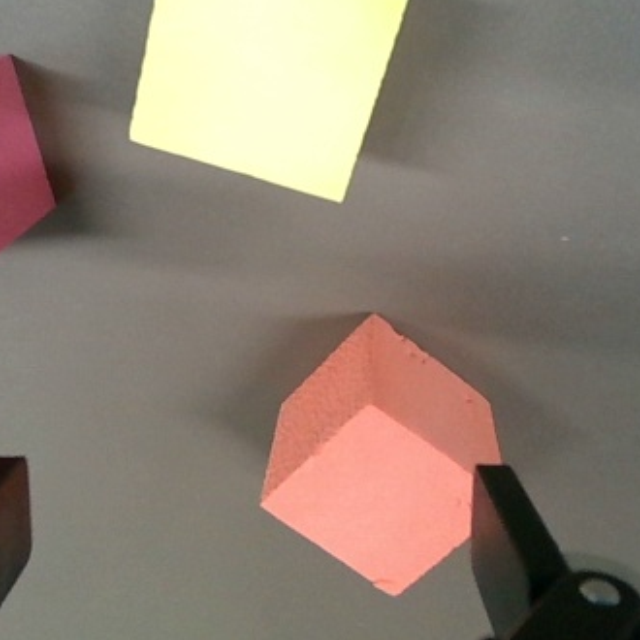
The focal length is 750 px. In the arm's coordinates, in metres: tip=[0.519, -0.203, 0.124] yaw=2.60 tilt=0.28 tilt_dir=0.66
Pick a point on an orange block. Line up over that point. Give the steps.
Orange block: pixel (381, 452)
Spot straight below the gripper: (307, 262)
Offset right in the picture ≈ 0.029 m
Offset up in the picture ≈ -0.042 m
Picture right, in the arm's axes = (cos(yaw), sin(yaw)) = (cos(2.60), sin(2.60)) = (-0.857, 0.516)
Picture up, in the arm's axes = (-sin(yaw), cos(yaw)) = (-0.516, -0.857)
Move = offset right * picture right + offset up * picture up = 0.029 * (-0.857, 0.516) + (-0.042) * (-0.516, -0.857) = (-0.003, 0.051) m
Goal = tip + move = (0.519, -0.203) + (-0.003, 0.051) = (0.516, -0.152) m
Length of the move = sqrt((-0.003)^2 + 0.051^2) = 0.051 m
Lined up before the move (within 0.02 m)? 0.051 >= 0.02, so no
